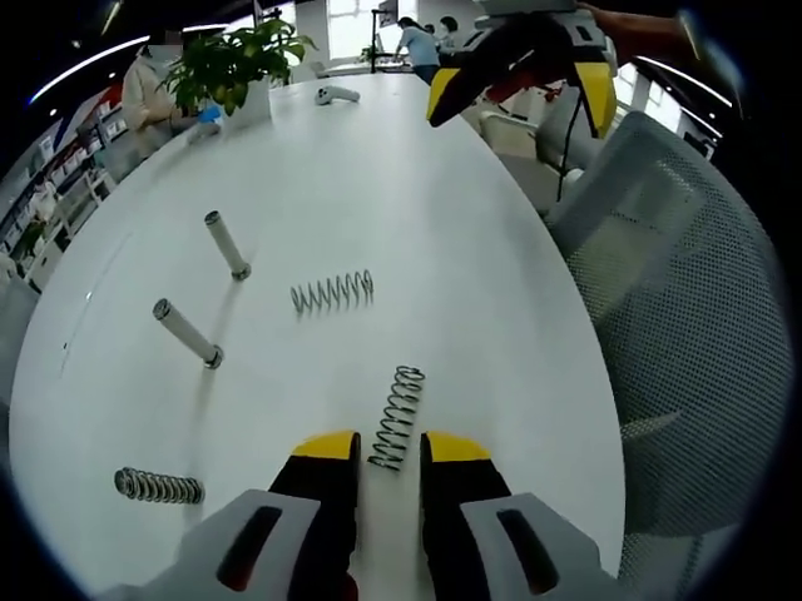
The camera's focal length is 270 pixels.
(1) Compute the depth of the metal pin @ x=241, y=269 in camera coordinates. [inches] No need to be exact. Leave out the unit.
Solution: 7
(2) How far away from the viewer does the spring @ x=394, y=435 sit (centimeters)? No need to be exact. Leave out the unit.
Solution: 12
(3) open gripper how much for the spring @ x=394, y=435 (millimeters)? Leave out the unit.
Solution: 15
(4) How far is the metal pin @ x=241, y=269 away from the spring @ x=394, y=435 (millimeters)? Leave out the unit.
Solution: 161
